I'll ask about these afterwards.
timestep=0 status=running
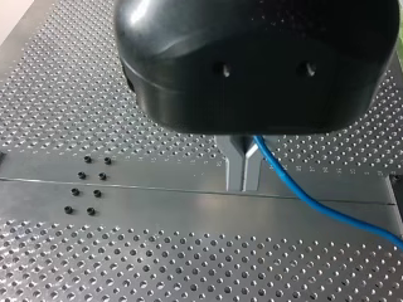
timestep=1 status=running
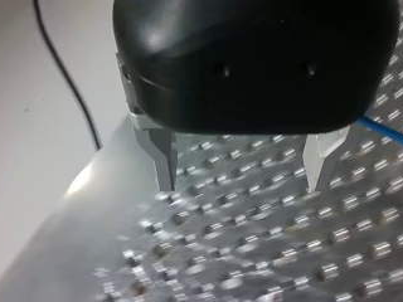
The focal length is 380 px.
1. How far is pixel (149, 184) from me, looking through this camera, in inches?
8.9 in
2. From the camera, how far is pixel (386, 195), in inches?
8.0 in
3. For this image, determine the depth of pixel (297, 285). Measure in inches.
7.1 in
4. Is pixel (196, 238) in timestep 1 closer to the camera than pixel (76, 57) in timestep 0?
Yep
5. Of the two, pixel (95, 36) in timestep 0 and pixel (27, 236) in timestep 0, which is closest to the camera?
Pixel (27, 236) in timestep 0
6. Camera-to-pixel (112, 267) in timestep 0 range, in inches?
18.5 in
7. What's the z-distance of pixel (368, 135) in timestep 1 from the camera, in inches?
8.9 in
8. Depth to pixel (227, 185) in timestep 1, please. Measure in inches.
8.6 in
